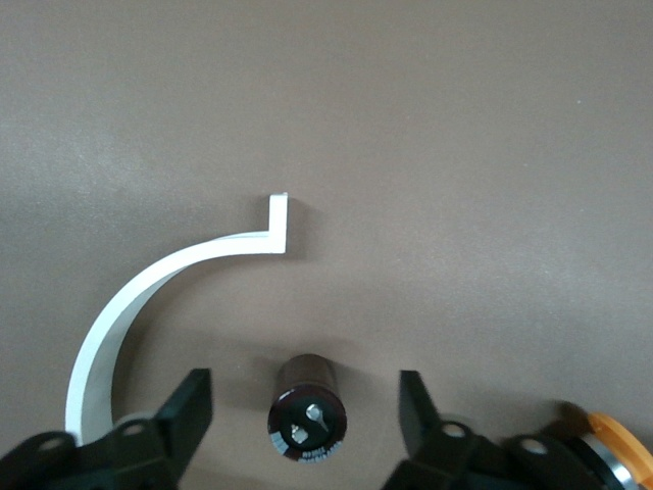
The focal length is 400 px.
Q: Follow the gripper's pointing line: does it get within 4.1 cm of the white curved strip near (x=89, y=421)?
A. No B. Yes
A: A
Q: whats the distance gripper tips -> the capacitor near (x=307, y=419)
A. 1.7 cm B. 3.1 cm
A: A
